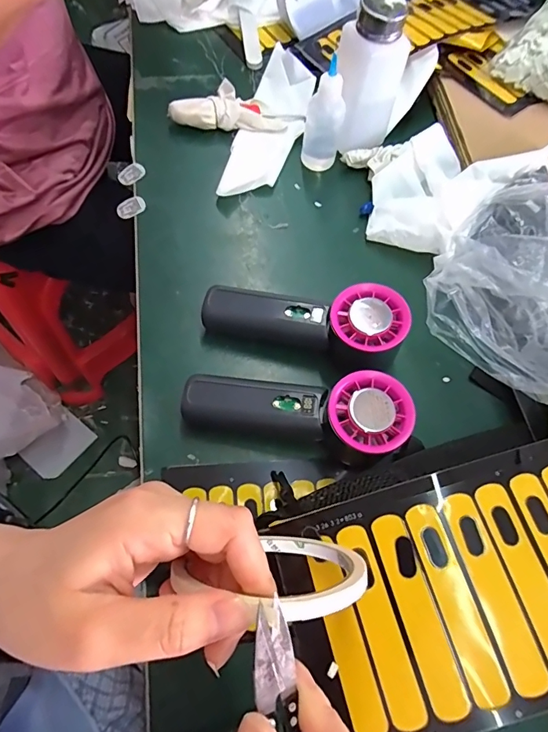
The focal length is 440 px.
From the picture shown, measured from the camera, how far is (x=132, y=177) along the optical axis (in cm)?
42.8

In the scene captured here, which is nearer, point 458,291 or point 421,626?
point 421,626

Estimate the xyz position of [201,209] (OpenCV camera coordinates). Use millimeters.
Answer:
(-69, -148, 416)

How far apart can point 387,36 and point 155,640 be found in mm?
452

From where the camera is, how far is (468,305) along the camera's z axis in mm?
335

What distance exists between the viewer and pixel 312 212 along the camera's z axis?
0.431 metres

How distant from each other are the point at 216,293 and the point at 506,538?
0.250 meters

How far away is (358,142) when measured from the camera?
0.444 m

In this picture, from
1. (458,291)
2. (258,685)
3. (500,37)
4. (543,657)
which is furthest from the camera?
(500,37)

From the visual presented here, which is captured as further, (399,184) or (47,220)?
(47,220)

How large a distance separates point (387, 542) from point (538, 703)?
0.091 m

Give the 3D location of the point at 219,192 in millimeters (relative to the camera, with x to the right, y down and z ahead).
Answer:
(-52, -165, 420)

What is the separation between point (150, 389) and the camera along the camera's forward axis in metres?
0.344

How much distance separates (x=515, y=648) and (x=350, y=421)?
143mm

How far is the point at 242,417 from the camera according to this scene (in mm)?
312

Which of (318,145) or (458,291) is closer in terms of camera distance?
(458,291)

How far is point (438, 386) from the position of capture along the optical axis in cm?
36.2

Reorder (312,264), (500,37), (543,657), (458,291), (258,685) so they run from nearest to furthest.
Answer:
(258,685) < (543,657) < (458,291) < (312,264) < (500,37)

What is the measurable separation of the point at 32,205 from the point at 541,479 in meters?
0.584

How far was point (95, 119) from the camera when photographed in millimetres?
616

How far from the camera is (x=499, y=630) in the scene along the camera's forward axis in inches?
8.43

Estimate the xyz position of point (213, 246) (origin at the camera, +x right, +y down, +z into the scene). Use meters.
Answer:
(-0.056, -0.110, 0.403)
